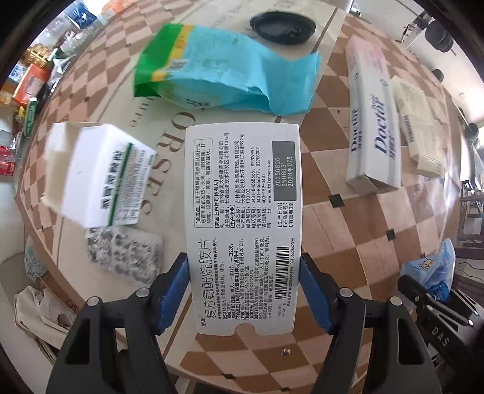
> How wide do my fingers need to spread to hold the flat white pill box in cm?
7.8 cm
